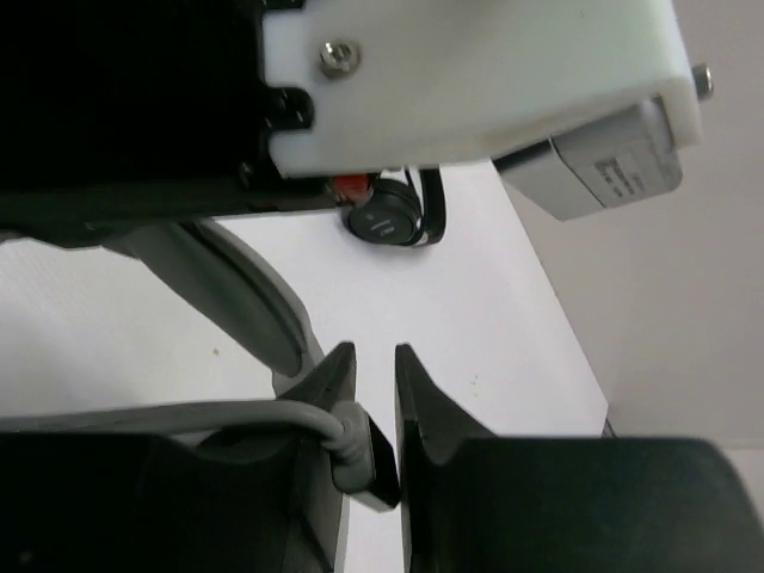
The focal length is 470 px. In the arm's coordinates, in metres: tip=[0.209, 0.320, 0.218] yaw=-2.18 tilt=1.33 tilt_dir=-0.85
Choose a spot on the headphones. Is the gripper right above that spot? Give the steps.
Headphones: at (388, 217)
Spot straight below the gripper: (155, 397)
Offset right in the picture ≈ 0.165 m
Offset up in the picture ≈ 0.175 m
Picture right, in the arm's axes = (cos(yaw), sin(yaw)) = (cos(-2.18), sin(-2.18)) = (-0.572, -0.820)
Picture up, in the arm's axes = (-sin(yaw), cos(yaw)) = (0.820, -0.572)
Move = offset right × picture right + offset up × picture up = 0.165 × (-0.572, -0.820) + 0.175 × (0.820, -0.572) = (0.049, -0.235) m
Target = tip + move = (0.209, 0.320) + (0.049, -0.235) = (0.258, 0.085) m
Length of the move = √(0.049² + (-0.235)²) = 0.240 m
Lined up (within 0.02 m)? 0.240 ≥ 0.02, so no
